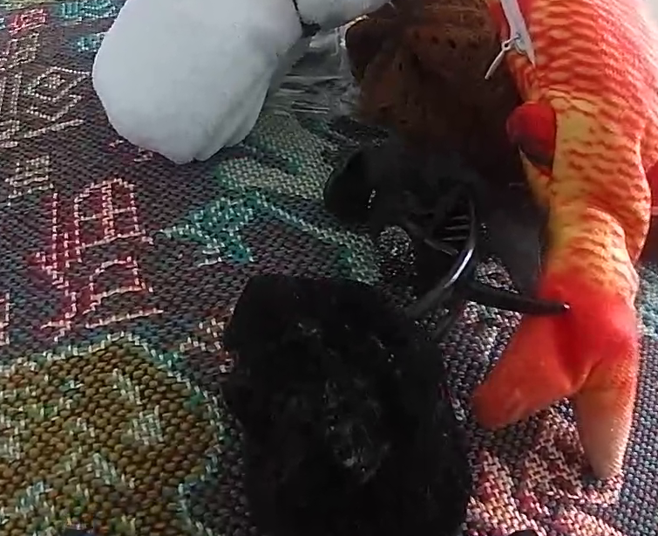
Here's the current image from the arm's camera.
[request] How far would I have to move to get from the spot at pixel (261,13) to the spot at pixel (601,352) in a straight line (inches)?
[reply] 5.6
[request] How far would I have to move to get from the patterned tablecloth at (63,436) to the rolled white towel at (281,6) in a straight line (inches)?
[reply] 5.7
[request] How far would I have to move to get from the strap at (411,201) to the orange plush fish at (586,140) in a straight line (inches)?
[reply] 2.1
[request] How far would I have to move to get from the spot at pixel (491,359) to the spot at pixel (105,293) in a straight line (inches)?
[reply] 4.7
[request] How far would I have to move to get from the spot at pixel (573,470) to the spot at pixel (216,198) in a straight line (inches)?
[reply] 5.7
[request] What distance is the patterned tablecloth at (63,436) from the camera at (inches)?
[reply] 4.8
